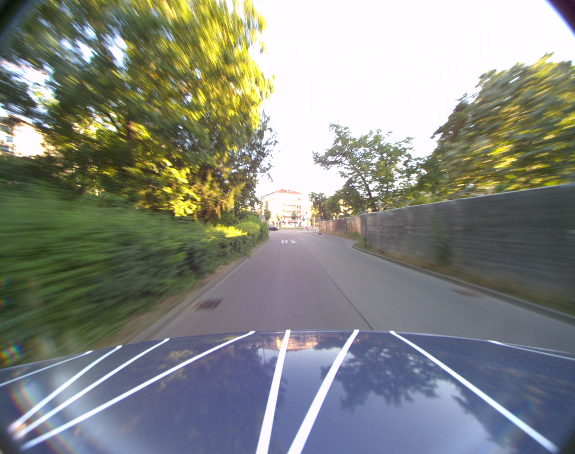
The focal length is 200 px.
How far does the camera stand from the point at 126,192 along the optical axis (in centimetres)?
703

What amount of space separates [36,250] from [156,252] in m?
1.56

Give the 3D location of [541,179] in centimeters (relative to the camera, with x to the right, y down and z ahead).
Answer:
(737, -146, 588)

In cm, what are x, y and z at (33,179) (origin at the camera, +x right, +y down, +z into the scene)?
(-740, -143, 586)

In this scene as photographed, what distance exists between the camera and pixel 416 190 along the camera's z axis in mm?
17998

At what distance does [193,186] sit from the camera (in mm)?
10710

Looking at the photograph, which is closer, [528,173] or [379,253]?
[528,173]

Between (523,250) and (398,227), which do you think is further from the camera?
(398,227)

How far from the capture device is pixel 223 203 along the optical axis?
1001 centimetres

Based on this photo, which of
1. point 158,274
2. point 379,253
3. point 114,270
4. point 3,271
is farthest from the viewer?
point 379,253

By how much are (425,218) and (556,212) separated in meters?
3.44

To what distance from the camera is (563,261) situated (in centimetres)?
358

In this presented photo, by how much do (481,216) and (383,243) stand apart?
528cm

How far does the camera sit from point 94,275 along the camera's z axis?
2.63 m

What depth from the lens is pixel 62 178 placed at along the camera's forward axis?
6.13 meters

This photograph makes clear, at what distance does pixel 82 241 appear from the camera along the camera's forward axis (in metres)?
2.47

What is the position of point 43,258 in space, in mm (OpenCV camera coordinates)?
(-2519, 296, 2073)

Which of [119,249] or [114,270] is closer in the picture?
[114,270]

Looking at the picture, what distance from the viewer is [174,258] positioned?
4.55 metres

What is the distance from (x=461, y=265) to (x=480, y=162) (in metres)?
3.42

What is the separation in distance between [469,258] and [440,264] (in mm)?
917

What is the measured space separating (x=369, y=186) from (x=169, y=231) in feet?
60.8

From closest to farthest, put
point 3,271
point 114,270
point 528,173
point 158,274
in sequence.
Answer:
point 3,271, point 114,270, point 158,274, point 528,173
